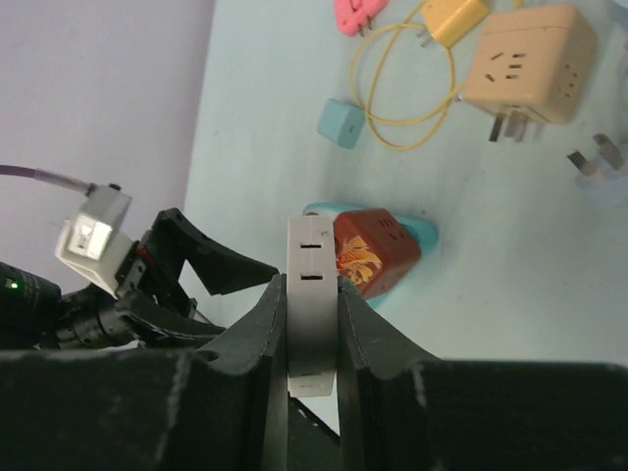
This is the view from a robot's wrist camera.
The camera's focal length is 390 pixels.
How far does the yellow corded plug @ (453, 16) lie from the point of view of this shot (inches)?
Approximately 11.9 in
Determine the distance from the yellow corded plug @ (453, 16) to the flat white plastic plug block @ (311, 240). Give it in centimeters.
Approximately 27.0 cm
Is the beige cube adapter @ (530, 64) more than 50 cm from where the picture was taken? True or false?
False
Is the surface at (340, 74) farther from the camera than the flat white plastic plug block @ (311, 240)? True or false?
True
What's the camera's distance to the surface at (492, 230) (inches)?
Approximately 11.6 in
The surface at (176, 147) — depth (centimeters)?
Approximately 79.5 cm
